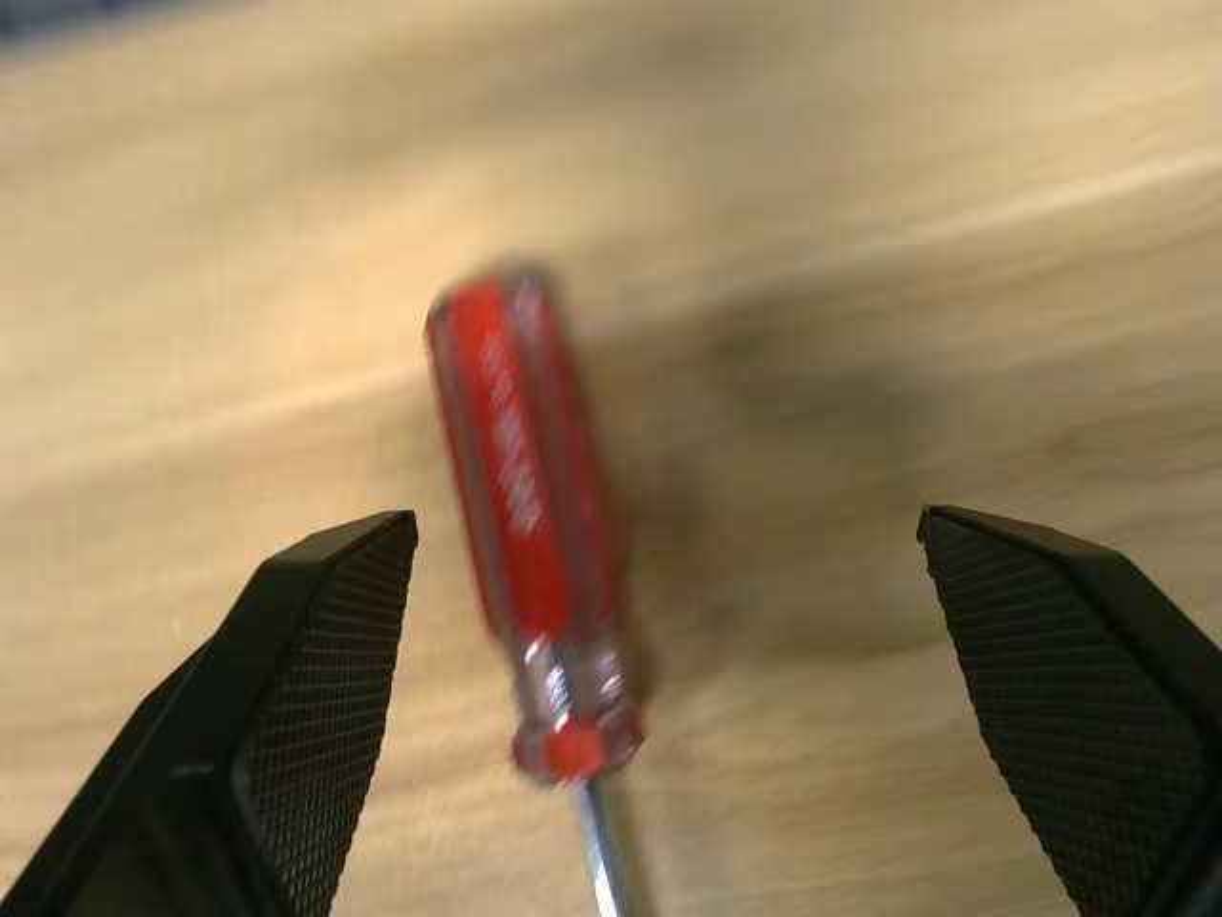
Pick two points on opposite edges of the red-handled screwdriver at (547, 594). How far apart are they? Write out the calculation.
Physical size ≈ 2.6 cm
Edge pixels: (483, 608), (623, 578)
Size in the image = sqrt((623 - 483)^2 + (608 - 578)^2) = 143 px
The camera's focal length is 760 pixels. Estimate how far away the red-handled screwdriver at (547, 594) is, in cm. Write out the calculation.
Distance = focal length * physical size / size in the image = 760 * 2.6 / 143 = 13.8 cm
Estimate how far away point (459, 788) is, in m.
0.139
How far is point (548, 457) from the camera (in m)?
0.136
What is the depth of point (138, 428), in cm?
16.0
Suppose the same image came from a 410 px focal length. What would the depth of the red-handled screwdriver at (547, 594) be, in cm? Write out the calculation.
Distance = focal length * physical size / size in the image = 410 * 2.6 / 143 = 7.5 cm
